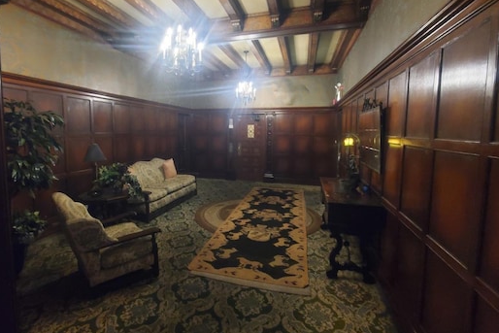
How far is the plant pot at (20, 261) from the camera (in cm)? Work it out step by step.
Edge pixels: (21, 242), (16, 276)
Physical size ≈ 34.3 cm
Size in pixels = √((21 − 16)² + (276 − 242)²) = 34 px
Focal length ≈ 240 px
Distance = focal length × physical size ÷ size in pixels = 240 × 34.3 ÷ 34 = 242.1 cm
